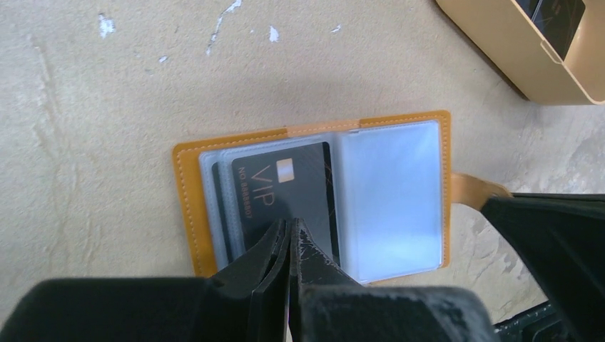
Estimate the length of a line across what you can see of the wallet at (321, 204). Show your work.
Physical span ≈ 14.9 cm
Opposite edges: (183, 219), (449, 192)
Apparent span = √((449 - 183)² + (219 - 192)²) = 267 px
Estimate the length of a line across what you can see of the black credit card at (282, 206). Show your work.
Physical span ≈ 4.9 cm
Opposite edges: (239, 210), (333, 202)
Apparent span = √((333 - 239)² + (210 - 202)²) = 94 px
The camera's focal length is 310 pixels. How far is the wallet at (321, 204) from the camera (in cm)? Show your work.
Depth = focal length · physical span / apparent span = 310 · 14.9 / 267 = 17.3 cm
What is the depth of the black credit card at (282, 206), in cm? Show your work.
Depth = focal length · physical span / apparent span = 310 · 4.9 / 94 = 16.2 cm
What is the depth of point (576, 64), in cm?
25.1
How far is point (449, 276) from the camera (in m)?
0.24
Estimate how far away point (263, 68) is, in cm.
15.1
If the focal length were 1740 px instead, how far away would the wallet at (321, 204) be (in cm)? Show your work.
Depth = focal length · physical span / apparent span = 1740 · 14.9 / 267 = 97.1 cm
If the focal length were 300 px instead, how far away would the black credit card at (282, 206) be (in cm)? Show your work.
Depth = focal length · physical span / apparent span = 300 · 4.9 / 94 = 15.6 cm
